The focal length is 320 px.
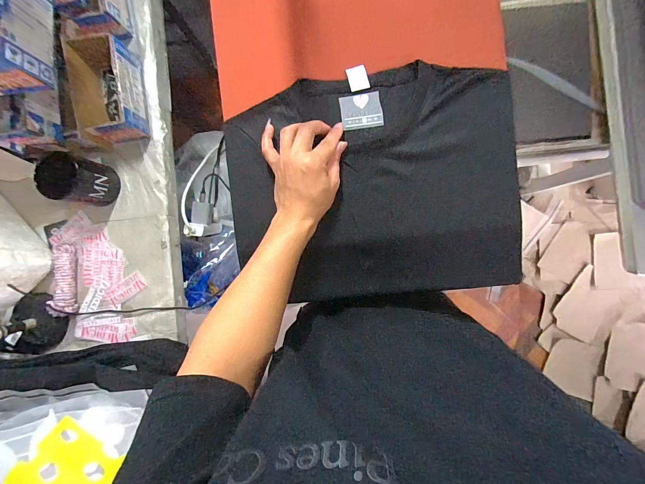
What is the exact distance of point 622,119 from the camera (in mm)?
434

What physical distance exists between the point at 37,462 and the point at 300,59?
2.589 ft

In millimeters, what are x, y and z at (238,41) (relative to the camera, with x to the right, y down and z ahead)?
(-124, -296, 466)

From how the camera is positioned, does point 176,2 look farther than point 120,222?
Yes

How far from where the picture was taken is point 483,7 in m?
0.430

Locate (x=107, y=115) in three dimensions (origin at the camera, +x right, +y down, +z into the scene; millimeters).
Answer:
(-419, -245, 613)

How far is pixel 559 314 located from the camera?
50.38 inches

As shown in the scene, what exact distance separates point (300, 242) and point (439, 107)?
259 millimetres

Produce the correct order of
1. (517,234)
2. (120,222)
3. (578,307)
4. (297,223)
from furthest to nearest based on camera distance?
(578,307)
(120,222)
(517,234)
(297,223)

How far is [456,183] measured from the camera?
43.7 cm

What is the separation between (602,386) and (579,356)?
6.00 inches

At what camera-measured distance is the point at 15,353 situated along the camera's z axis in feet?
2.059

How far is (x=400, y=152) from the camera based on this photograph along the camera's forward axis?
17.05 inches

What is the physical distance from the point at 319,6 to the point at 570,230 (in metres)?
1.287

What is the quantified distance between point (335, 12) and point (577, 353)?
1531mm

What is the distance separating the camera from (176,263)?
62.5cm

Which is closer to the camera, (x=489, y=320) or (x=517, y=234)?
(x=517, y=234)

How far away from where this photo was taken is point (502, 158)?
423mm

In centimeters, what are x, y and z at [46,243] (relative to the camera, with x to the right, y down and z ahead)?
(-54.7, 0.4, 62.6)

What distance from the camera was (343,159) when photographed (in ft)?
1.441

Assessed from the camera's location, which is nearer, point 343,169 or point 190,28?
point 343,169

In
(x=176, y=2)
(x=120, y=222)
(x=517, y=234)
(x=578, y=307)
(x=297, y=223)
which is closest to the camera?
(x=297, y=223)

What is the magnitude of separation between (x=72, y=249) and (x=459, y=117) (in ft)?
2.367
